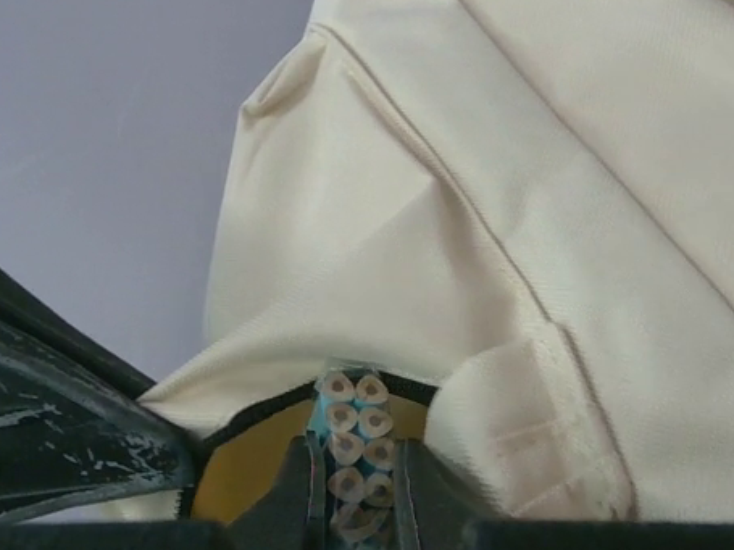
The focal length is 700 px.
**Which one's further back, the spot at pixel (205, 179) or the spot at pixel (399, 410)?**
the spot at pixel (205, 179)

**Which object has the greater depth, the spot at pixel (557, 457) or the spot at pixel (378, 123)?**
the spot at pixel (378, 123)

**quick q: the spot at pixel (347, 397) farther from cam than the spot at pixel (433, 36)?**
nope

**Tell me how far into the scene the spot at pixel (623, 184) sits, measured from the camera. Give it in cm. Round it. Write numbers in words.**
sixteen centimetres

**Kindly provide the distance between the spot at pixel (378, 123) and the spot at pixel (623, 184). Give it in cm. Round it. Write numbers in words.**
seven centimetres

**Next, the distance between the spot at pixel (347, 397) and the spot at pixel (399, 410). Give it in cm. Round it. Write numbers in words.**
one centimetre

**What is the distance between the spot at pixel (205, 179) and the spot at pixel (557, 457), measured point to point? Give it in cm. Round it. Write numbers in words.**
fifty-three centimetres

